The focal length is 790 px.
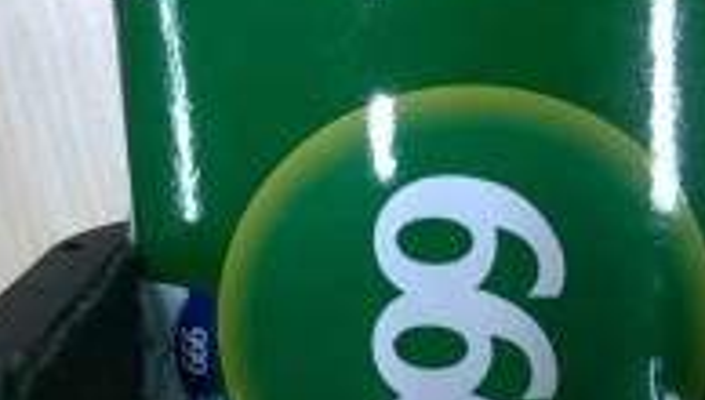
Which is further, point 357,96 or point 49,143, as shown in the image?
point 49,143

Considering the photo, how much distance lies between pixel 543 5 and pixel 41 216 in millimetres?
255

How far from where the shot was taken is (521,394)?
0.273 ft

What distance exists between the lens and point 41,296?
0.078 m

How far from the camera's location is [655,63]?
0.253ft

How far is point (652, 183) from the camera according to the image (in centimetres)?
7.9

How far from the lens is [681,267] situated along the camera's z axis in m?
0.081

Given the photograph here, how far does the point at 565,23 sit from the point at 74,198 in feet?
0.814

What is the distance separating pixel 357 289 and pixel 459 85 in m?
0.023

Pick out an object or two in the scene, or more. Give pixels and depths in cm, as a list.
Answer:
- box (463, 303): 8.2 cm

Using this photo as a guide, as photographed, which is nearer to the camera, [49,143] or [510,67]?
[510,67]

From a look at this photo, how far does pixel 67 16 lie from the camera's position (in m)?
0.279

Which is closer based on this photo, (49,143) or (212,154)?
(212,154)

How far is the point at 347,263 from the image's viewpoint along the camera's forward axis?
0.083 metres

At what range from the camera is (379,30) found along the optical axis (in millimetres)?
78

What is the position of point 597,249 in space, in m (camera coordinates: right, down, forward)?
(0.025, 0.005, 0.080)

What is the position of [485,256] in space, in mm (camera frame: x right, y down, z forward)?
(14, 6, 81)

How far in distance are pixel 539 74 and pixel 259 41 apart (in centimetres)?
2.8
